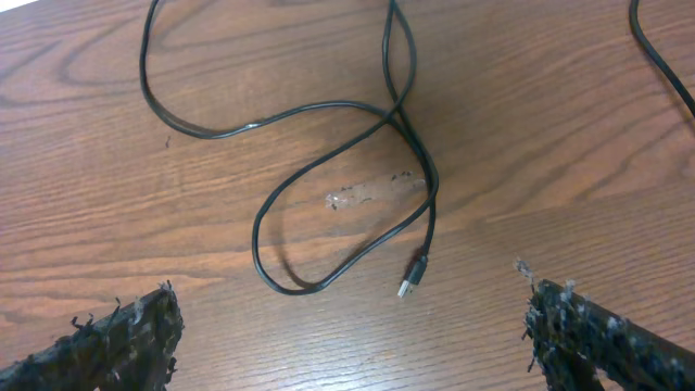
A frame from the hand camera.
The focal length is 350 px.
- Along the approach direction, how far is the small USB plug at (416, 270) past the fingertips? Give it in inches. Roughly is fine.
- 6in.
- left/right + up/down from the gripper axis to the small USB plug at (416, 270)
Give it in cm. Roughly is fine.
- Right 5cm, down 9cm.
